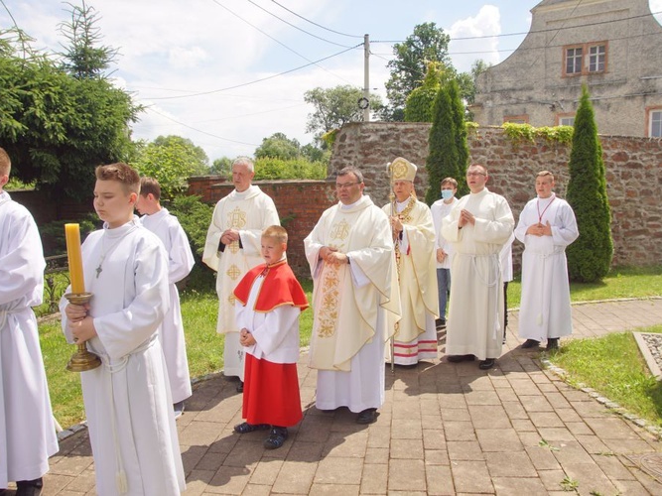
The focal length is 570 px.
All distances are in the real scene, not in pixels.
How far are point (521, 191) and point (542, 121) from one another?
1336 centimetres

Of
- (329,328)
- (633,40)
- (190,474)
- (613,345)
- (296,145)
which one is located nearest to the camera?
(190,474)

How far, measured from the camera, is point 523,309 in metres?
7.24

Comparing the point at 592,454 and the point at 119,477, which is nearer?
the point at 119,477

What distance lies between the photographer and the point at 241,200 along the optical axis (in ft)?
19.9

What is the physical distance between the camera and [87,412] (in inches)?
123

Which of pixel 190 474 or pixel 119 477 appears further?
pixel 190 474

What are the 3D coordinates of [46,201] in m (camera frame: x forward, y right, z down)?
(13.01, -6.52, -1.06)

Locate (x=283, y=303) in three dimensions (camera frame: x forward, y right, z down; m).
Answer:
(4.31, -0.36, 0.42)

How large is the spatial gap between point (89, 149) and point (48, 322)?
487cm

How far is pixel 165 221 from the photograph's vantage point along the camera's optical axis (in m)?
5.24

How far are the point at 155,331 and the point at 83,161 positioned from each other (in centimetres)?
1005

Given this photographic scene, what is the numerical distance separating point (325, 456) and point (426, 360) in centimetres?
283

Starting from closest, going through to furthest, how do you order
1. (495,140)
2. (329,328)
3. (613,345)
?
(329,328), (613,345), (495,140)

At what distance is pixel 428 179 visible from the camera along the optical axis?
1241 cm

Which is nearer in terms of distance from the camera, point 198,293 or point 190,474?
point 190,474

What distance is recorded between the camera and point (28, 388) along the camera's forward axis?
11.8ft

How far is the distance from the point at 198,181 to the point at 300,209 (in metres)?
2.33

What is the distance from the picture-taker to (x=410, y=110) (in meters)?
17.3

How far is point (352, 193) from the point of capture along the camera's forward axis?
504 cm

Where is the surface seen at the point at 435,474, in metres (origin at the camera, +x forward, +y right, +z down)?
(3.94, 0.72, 1.57)

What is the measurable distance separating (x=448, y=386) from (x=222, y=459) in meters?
2.59

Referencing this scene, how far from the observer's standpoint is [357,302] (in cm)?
493
